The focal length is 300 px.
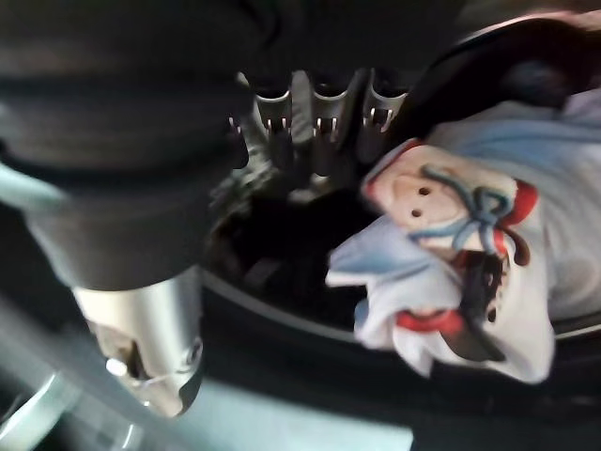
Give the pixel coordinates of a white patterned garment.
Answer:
[452, 273]

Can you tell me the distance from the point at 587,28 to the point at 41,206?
20.5 cm

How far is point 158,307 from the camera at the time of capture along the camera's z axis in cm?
7.4

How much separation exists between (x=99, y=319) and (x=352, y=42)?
0.087 meters

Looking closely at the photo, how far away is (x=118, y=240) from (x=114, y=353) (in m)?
0.037

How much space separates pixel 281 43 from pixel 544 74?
5.64 inches

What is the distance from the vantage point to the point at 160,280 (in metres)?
0.072

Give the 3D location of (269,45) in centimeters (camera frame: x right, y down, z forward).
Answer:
(-0.4, -4.0, 6.2)

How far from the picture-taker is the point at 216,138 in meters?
0.062

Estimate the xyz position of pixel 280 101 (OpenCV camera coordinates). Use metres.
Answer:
(-0.002, -0.052, 0.112)

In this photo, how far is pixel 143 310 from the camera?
7.3cm

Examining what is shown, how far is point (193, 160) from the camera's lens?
61 millimetres

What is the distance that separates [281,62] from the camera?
6.6cm

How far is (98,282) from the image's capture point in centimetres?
6.8

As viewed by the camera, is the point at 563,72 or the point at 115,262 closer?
the point at 115,262

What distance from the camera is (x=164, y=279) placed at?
2.87 inches

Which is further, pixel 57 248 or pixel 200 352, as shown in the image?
pixel 200 352

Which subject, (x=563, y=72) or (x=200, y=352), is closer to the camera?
(x=200, y=352)
